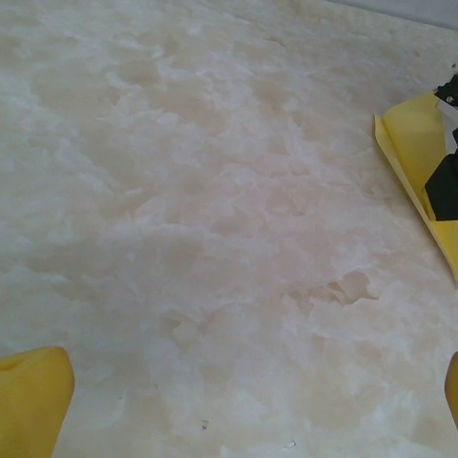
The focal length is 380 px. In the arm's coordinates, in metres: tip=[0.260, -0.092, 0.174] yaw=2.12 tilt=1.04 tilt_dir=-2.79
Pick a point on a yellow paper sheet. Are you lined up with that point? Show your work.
Yellow paper sheet: at (409, 134)
Where the gripper would land if it went straight down: (172, 423)
Error right in the picture ≈ 0.205 m
Error up in the picture ≈ 0.274 m
Picture right, in the arm's axes = (cos(yaw), sin(yaw)) = (cos(2.12), sin(2.12)) = (-0.522, 0.853)
Picture up, in the arm's axes = (-sin(yaw), cos(yaw)) = (-0.853, -0.522)
Move = error right × picture right + error up × picture up = 0.205 × (-0.522, 0.853) + 0.274 × (-0.853, -0.522) = (-0.341, 0.032) m
Target = tip + move = (0.260, -0.092) + (-0.341, 0.032) = (-0.081, -0.060) m
Length of the move = √((-0.341)² + 0.032²) = 0.342 m
Lined up (within 0.02 m)? 0.342 ≥ 0.02, so no
